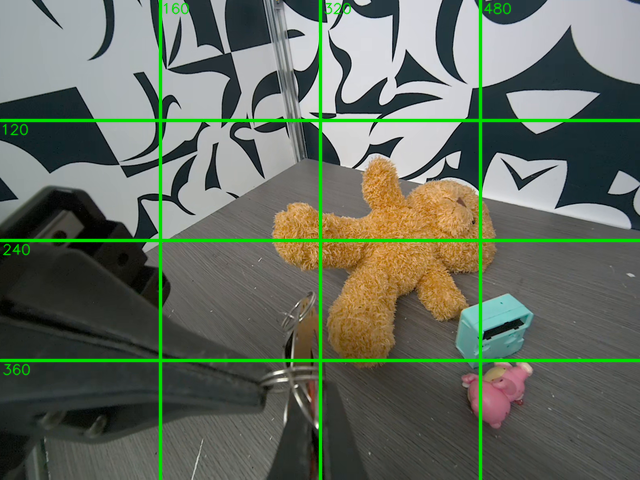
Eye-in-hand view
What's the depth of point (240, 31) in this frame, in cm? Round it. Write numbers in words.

Sixty-six centimetres

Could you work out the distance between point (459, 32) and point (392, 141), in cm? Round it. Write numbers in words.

Twenty-three centimetres

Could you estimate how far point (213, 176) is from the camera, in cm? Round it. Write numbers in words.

Seventy-one centimetres

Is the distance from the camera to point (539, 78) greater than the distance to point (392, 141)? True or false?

False

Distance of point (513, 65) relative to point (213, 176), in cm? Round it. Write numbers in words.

Sixty-seven centimetres

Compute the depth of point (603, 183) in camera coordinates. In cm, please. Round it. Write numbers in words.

Forty-four centimetres

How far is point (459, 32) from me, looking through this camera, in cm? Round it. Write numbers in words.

Forty-eight centimetres

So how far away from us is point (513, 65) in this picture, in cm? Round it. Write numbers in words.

Forty-five centimetres

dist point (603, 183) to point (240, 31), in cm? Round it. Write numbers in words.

Seventy-nine centimetres

